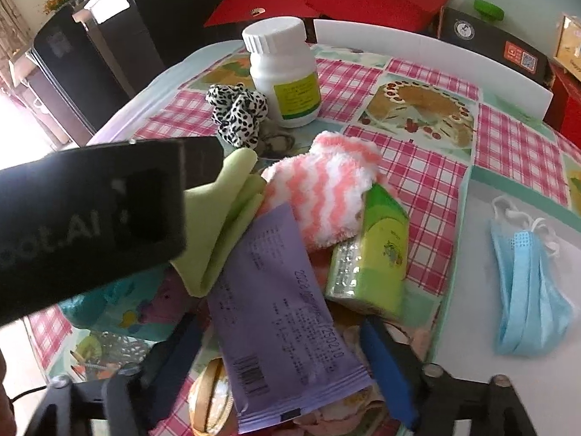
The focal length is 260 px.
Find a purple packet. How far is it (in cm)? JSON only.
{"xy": [289, 364], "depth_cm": 10.5}
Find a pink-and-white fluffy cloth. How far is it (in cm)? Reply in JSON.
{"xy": [325, 184], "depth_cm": 12.9}
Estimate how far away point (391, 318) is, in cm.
12.6
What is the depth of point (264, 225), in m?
0.136
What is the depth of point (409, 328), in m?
0.123
